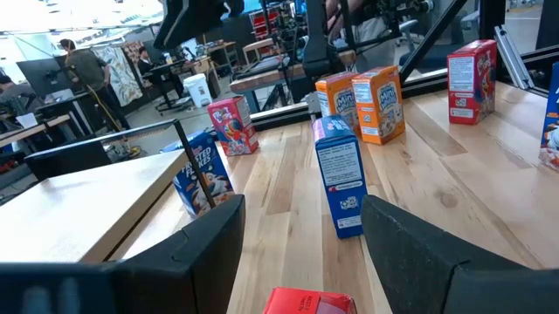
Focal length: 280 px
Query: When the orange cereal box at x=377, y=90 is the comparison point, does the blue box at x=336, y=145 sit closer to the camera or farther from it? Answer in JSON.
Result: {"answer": "closer"}
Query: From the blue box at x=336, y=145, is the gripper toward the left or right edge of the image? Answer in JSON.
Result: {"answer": "left"}
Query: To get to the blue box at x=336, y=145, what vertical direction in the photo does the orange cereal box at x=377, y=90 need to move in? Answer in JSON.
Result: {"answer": "down"}
